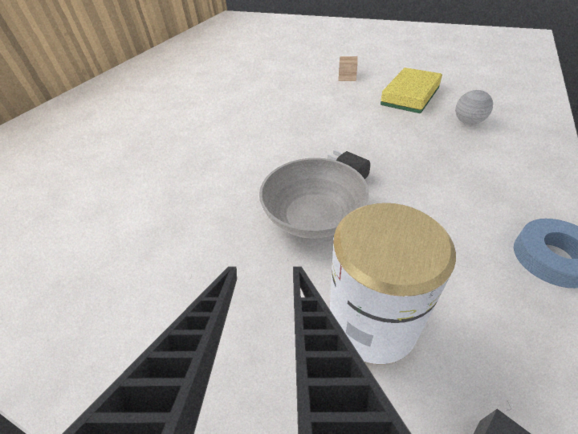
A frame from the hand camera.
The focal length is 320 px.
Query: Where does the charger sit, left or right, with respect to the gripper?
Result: right
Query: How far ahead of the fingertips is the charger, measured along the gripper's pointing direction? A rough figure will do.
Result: about 0.27 metres
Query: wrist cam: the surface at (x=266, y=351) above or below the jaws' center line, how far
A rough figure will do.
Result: down by 0.12 metres
